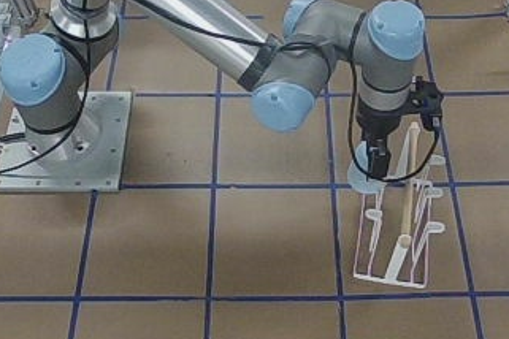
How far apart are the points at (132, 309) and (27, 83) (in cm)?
43.7
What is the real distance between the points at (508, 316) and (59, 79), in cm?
90.0
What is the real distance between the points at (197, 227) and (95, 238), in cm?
19.5
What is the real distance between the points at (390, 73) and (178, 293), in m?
0.539
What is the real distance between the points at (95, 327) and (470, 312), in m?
0.666
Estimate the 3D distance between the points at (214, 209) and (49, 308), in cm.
35.2
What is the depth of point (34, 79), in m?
1.016
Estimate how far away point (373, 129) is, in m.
0.930
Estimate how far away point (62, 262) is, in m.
1.099
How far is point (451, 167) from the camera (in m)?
1.198
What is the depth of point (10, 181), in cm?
117.6
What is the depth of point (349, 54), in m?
0.821
